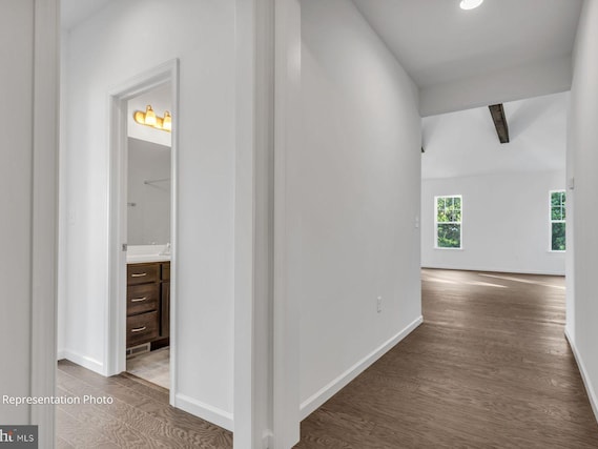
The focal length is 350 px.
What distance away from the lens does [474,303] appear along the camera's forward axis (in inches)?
197

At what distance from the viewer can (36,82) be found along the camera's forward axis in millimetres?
853

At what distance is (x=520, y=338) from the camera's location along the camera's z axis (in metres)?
3.39

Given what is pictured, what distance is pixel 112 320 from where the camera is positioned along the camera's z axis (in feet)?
8.33

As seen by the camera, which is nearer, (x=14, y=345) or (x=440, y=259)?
(x=14, y=345)

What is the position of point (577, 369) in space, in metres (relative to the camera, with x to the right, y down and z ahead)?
(2.08, 1.08, 2.60)

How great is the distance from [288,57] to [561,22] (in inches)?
97.5

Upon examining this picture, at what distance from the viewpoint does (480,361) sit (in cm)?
278

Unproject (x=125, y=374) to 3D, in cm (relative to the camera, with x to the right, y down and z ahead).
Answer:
(-126, 110, 256)

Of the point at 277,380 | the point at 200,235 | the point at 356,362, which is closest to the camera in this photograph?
the point at 277,380

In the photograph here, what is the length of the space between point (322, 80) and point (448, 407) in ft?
6.88

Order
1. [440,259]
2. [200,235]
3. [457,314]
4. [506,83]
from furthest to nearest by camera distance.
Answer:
[440,259]
[457,314]
[506,83]
[200,235]

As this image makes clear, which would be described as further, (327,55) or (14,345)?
(327,55)

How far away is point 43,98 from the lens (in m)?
0.86

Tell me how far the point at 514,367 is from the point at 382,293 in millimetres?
1107

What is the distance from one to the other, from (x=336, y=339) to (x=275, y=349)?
0.71 metres

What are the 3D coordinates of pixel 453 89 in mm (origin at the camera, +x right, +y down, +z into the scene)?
(1692, -1472, 3809)

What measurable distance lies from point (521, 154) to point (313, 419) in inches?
319

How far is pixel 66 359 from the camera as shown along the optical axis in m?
2.85

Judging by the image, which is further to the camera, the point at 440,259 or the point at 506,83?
the point at 440,259

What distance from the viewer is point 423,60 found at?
335 cm

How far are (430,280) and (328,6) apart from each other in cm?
639

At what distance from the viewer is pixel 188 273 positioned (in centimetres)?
208
